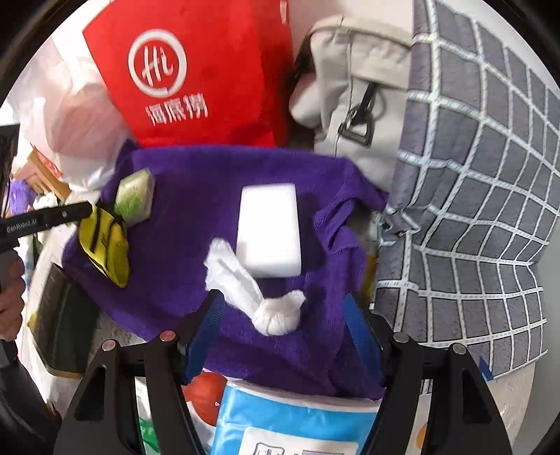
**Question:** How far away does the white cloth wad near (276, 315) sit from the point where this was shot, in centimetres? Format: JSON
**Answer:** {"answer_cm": 14.2}

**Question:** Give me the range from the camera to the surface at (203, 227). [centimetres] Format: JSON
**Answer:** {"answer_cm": 21.3}

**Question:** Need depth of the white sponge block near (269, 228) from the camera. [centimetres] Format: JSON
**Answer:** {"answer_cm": 17.0}

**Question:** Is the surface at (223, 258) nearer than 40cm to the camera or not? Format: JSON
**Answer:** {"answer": true}

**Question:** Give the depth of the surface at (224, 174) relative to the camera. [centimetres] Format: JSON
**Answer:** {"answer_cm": 23.5}

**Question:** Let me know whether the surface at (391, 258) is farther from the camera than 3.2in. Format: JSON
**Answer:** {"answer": true}

